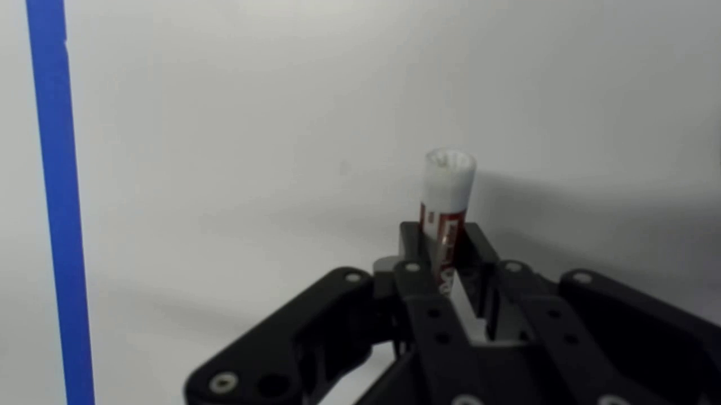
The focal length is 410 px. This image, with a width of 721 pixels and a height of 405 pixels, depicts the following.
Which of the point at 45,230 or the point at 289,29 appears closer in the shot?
the point at 289,29

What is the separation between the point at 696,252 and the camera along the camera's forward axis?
19.5 centimetres

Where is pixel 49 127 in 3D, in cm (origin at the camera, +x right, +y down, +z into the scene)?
(-18.4, -4.5, 24.3)

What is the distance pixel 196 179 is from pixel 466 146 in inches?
5.86

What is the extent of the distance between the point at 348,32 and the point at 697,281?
0.205 meters

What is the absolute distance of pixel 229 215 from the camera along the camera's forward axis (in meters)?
0.236

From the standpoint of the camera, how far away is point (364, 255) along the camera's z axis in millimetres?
227

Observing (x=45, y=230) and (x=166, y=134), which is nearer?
(x=166, y=134)

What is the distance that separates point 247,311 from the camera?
0.253 meters

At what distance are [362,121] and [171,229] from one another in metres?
0.133

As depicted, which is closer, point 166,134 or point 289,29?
point 289,29

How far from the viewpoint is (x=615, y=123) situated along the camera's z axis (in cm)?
18.6

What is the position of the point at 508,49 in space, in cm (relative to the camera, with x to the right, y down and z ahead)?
(6.6, -7.0, 18.6)

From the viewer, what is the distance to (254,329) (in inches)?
3.90

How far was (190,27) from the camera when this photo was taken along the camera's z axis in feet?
0.690

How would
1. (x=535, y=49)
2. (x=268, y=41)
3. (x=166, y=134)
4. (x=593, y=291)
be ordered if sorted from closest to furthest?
1. (x=593, y=291)
2. (x=535, y=49)
3. (x=268, y=41)
4. (x=166, y=134)

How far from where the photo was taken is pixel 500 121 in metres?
0.195

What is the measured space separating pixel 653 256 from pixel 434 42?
0.147m

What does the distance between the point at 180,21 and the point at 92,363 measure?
9.54 inches

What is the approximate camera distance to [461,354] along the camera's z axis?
0.083 meters

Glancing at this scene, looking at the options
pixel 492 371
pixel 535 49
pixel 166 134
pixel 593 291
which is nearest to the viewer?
pixel 492 371

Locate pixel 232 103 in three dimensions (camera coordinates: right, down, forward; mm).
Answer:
(-69, -53, 217)

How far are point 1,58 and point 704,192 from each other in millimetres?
372
